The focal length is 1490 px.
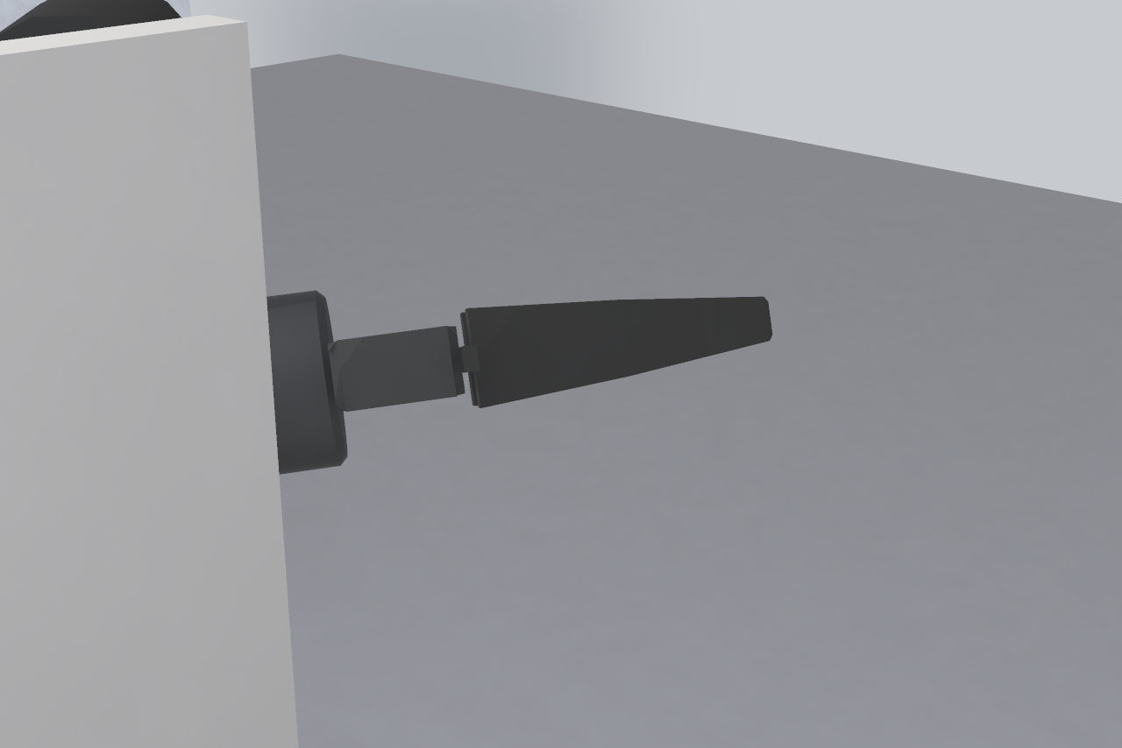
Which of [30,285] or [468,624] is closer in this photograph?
[30,285]

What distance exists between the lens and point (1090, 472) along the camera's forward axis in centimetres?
283.9

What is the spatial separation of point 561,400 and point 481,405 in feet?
8.513

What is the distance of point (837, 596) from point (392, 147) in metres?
3.237

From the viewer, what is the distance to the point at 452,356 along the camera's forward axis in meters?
0.525

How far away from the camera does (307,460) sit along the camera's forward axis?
55.0 centimetres

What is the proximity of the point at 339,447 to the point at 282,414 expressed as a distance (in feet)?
0.087

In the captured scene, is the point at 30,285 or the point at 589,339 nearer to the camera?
the point at 30,285

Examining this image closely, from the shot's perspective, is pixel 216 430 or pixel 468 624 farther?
pixel 468 624

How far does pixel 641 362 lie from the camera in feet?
1.841

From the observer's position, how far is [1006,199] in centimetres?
466.5

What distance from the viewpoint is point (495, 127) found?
18.212 ft

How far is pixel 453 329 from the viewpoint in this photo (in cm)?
52.6

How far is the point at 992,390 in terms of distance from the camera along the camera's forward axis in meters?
3.215

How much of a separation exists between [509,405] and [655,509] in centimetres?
54.7

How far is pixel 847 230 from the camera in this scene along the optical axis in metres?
4.329

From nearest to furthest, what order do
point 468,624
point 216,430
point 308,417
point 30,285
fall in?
point 30,285 → point 216,430 → point 308,417 → point 468,624

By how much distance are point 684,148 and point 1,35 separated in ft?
15.994

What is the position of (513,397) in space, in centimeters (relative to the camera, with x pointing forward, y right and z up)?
(55.1, -1.8, -0.9)

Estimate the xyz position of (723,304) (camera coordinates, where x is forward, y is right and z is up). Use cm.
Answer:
(56.9, 6.2, 2.7)

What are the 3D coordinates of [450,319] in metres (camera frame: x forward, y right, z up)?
(3.605, -0.269, 0.133)

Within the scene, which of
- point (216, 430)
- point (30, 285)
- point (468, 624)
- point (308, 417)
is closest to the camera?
point (30, 285)

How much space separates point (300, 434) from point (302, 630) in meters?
1.823
